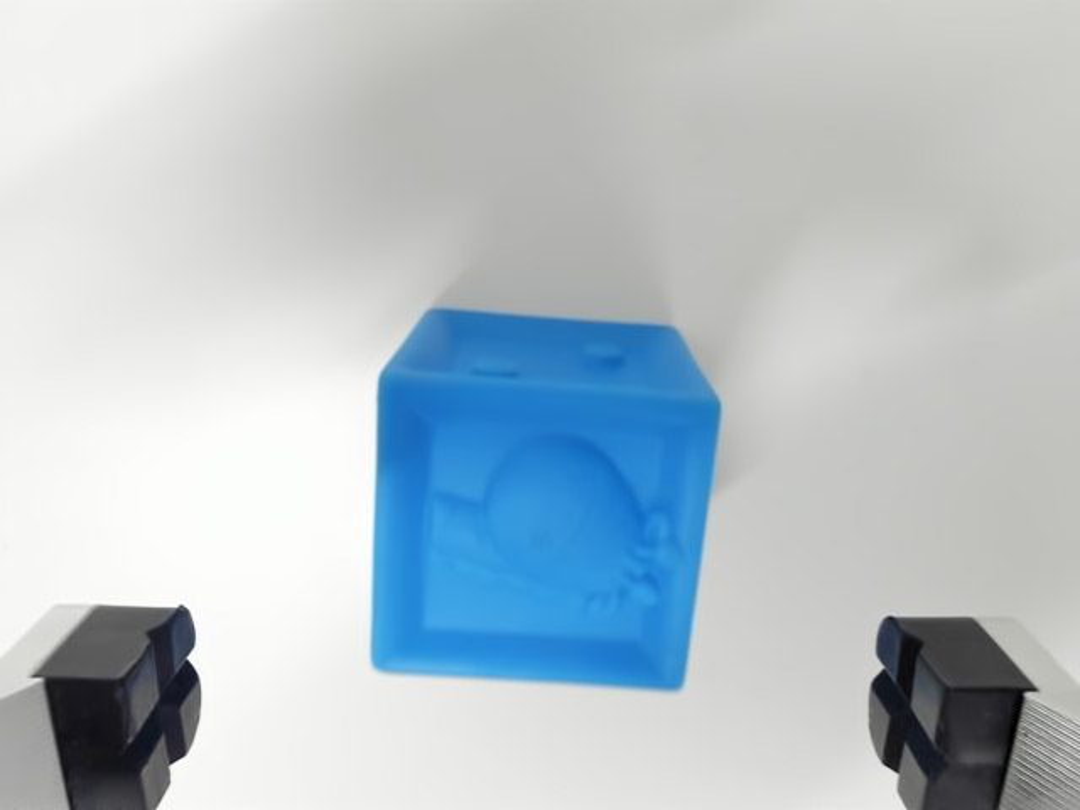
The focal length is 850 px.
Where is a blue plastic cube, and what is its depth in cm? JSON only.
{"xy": [549, 442], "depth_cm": 13.8}
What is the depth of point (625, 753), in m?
0.215
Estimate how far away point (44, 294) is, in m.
0.180
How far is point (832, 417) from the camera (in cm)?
18.8
